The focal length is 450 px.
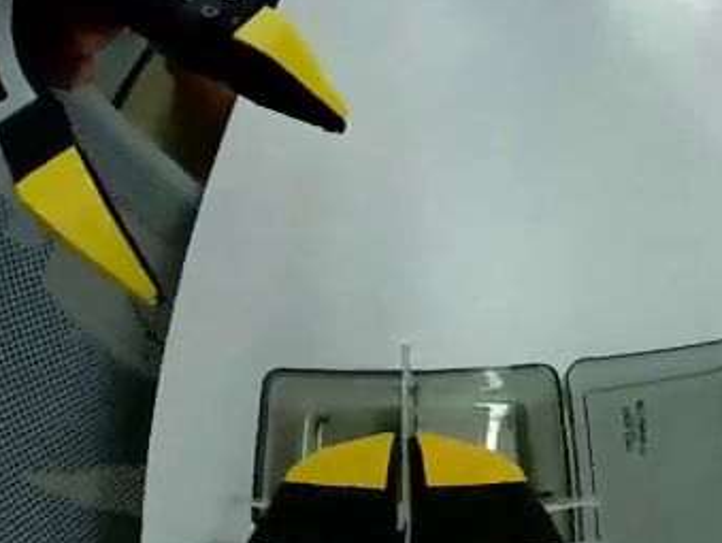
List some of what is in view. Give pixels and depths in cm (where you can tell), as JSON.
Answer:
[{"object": "thin clear divider", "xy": [403, 395]}, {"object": "open gray fixture", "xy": [312, 409]}, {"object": "flat gray lid", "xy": [684, 465], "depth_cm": 14.7}, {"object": "white desk", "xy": [588, 143], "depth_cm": 28.4}]

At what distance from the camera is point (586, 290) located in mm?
229

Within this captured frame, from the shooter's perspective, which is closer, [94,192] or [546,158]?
[94,192]

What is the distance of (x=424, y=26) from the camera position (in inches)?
15.07

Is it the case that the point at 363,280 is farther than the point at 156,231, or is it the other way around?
the point at 156,231

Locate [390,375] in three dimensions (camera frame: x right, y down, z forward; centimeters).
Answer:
(1.2, 4.2, 17.9)

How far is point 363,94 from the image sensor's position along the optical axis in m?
0.335

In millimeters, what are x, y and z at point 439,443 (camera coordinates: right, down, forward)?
(19, 44, 107)

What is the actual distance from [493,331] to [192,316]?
0.549 feet

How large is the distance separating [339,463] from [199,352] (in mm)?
165

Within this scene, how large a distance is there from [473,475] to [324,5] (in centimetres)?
47.9

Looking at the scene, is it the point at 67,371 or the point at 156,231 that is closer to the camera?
the point at 67,371

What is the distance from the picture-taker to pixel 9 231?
189mm

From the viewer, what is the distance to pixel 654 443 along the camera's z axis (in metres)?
0.154

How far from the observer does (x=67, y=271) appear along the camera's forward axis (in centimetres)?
21.9

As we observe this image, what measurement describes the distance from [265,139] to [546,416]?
0.265m

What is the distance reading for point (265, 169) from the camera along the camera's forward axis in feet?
0.999

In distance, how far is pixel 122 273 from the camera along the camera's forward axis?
0.105 meters
